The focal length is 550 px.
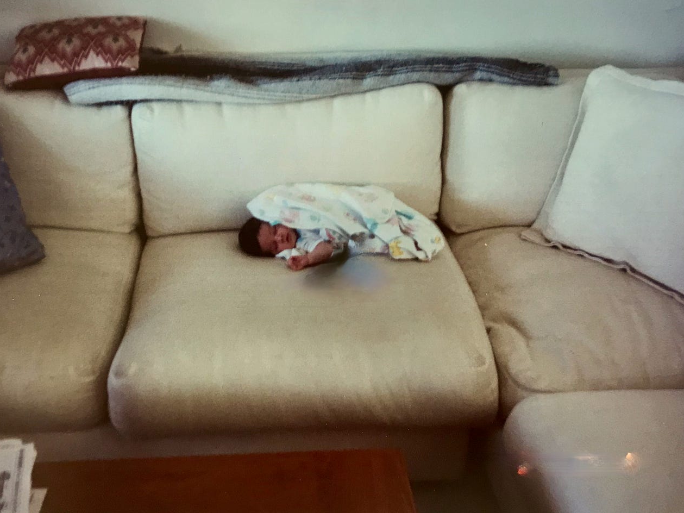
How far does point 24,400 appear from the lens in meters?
1.14

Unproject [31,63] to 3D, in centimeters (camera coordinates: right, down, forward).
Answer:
(-86, -53, 151)

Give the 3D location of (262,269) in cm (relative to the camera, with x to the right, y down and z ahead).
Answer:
(-21, 3, 144)

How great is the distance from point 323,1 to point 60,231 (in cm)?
104

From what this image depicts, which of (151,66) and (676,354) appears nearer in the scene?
(676,354)

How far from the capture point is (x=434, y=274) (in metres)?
1.42

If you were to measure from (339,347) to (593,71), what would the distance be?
42.6 inches

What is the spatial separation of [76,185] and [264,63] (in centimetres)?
65

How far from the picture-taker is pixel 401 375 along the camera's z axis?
117cm

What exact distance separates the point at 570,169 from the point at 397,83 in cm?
54

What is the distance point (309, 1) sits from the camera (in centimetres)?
170

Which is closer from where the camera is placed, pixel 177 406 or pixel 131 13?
pixel 177 406

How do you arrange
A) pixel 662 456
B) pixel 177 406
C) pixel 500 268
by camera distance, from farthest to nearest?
pixel 500 268 → pixel 177 406 → pixel 662 456

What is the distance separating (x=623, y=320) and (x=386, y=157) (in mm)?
732

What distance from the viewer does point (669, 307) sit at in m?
1.33

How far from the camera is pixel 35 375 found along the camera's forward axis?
44.9 inches

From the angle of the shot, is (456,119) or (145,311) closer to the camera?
(145,311)

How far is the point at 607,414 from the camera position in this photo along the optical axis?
3.50ft

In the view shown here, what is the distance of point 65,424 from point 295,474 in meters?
0.59

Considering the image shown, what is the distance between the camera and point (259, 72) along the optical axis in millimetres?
1659

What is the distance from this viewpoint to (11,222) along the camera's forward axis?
4.41 feet

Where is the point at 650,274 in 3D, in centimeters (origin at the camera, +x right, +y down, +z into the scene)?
(76, 4, 138)

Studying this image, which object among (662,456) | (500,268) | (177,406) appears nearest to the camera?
(662,456)
